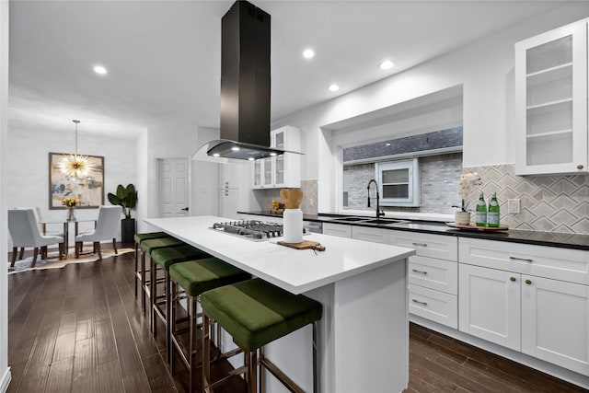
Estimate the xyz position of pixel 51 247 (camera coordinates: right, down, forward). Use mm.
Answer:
(-5351, 1117, 5746)

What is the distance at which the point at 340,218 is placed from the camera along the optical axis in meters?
3.52

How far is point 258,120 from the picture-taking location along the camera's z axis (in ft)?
6.92

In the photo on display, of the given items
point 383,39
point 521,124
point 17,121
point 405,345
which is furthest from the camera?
point 17,121

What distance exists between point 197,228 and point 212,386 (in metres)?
1.26

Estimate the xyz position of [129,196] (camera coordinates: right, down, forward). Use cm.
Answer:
(-408, 0, 643)

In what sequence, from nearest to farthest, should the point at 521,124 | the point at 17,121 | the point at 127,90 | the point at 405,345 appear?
the point at 405,345
the point at 521,124
the point at 127,90
the point at 17,121

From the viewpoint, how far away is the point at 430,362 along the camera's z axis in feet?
6.02

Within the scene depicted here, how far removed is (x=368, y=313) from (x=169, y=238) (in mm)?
2126

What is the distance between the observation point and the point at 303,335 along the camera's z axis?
126cm

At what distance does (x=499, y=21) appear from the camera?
2.18 metres

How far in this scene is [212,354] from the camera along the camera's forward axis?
1941mm

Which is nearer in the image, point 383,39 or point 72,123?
point 383,39

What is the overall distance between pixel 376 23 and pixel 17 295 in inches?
187

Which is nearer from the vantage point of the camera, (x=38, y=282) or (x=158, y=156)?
(x=38, y=282)

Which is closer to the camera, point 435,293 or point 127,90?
point 435,293

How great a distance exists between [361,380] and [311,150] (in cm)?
337

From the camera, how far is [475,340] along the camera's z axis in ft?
6.64

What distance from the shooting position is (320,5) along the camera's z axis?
2004mm

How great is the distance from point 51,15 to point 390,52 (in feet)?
9.77

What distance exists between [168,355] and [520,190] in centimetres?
304

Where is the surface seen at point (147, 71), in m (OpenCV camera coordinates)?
(-1.74, -1.48, 3.08)

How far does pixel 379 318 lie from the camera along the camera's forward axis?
4.20ft
